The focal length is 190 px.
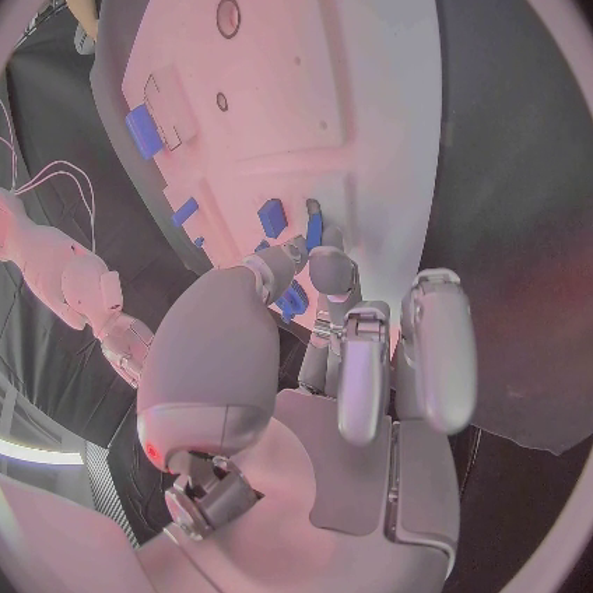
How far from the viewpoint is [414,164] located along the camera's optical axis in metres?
0.079

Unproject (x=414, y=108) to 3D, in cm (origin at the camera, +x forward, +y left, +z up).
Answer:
(6.2, -5.7, 7.1)

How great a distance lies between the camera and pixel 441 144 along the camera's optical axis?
69 mm

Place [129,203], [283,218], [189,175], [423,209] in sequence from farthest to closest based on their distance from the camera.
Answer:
1. [129,203]
2. [189,175]
3. [283,218]
4. [423,209]

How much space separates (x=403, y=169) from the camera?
0.278 feet

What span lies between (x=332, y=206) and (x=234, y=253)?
193 mm

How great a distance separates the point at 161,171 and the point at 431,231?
0.394m

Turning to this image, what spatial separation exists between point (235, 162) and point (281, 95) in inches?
3.28

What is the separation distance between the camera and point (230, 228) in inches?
9.54

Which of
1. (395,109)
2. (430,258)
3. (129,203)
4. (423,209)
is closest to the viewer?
(395,109)

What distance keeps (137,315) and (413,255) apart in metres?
1.408

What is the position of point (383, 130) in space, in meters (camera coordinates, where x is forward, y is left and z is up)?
(0.077, -0.046, 0.068)

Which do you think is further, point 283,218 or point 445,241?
point 283,218

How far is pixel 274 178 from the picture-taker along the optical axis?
0.136 metres

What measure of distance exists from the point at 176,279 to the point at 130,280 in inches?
13.53

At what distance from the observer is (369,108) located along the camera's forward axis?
0.074 metres

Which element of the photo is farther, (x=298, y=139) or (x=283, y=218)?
(x=283, y=218)

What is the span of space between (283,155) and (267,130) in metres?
0.020

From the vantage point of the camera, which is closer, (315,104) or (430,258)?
(315,104)

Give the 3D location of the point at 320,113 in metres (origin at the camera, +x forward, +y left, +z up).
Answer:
(0.083, -0.014, 0.079)

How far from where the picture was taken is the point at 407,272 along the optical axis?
125 mm

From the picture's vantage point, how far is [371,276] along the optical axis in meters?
0.150

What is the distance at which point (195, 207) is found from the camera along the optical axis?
0.732 ft
